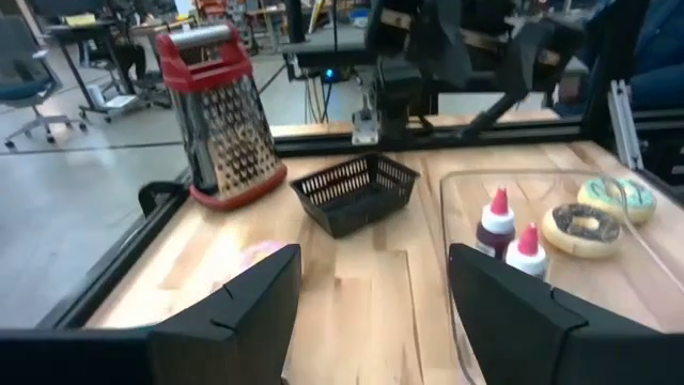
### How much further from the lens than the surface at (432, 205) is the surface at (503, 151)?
11.7 centimeters.

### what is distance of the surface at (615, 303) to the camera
33.8 centimeters.

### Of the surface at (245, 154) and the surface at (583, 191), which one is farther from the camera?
The surface at (245, 154).

